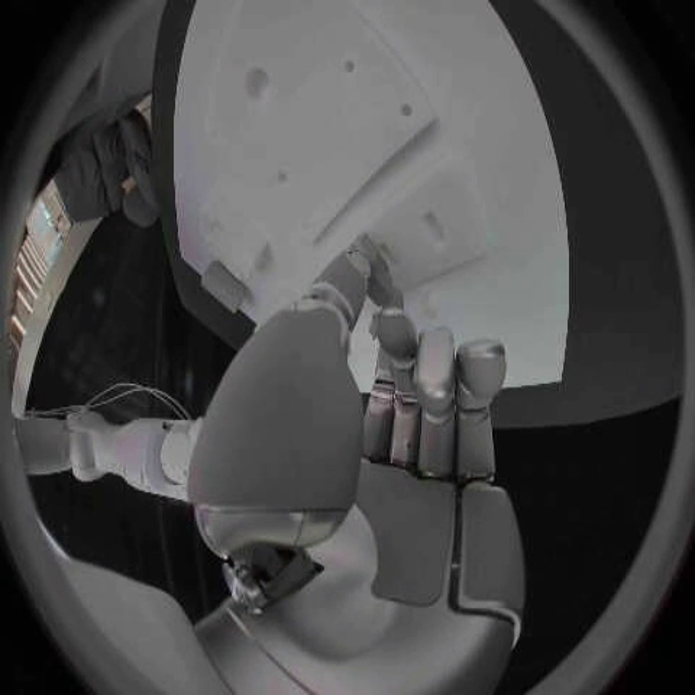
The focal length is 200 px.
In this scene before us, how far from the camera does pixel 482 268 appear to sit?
0.364 ft

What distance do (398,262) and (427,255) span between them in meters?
0.02

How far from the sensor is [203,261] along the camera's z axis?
0.23 metres

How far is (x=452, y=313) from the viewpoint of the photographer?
152 mm

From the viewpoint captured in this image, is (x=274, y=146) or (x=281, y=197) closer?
(x=274, y=146)

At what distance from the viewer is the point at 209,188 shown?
134 millimetres

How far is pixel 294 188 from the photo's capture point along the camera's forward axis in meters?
0.12

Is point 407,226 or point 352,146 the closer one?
point 352,146

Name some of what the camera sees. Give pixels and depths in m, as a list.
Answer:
- board [478,217]: 0.087 m

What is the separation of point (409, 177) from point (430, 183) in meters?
0.01

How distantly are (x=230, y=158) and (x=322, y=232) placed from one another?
3.52 inches

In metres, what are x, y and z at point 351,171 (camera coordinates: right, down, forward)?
(0.001, -0.081, 0.095)

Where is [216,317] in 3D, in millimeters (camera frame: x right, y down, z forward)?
(-326, -58, 413)

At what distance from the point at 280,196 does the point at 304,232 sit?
2.9 centimetres

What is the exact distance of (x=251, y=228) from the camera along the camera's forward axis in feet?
0.51

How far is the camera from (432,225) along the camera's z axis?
10.2 centimetres

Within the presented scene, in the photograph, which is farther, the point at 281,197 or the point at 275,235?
the point at 275,235

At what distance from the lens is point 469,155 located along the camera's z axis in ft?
0.23
